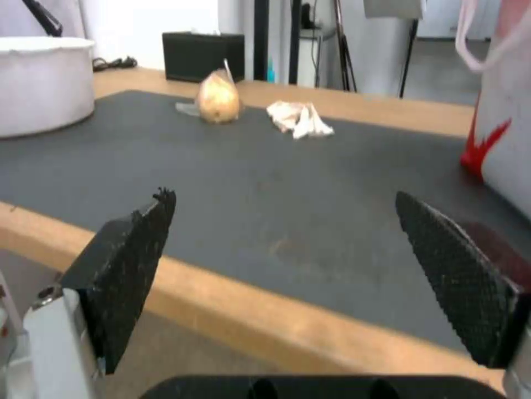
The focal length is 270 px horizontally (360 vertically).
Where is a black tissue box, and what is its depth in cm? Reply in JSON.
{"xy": [202, 49], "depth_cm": 74.0}
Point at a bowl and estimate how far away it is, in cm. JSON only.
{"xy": [44, 83], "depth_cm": 40.4}
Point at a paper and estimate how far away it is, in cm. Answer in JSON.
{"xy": [298, 118], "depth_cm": 49.0}
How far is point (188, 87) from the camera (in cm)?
72.4
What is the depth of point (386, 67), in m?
2.44
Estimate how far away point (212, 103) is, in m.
0.47
